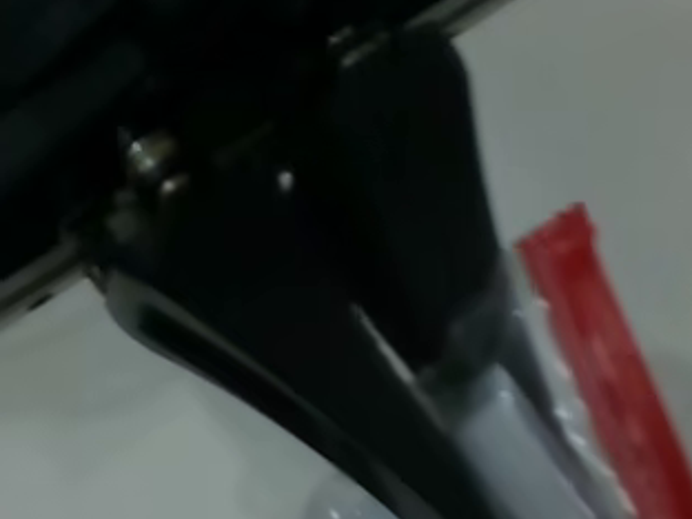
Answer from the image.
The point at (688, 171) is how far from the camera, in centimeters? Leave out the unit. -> 37.6
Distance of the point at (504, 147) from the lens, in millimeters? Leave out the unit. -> 399
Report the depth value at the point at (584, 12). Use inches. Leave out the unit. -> 16.9
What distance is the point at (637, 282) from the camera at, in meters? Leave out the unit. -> 0.355
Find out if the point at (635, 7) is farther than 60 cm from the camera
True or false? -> false
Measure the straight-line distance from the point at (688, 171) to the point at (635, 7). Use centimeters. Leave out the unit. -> 7.2
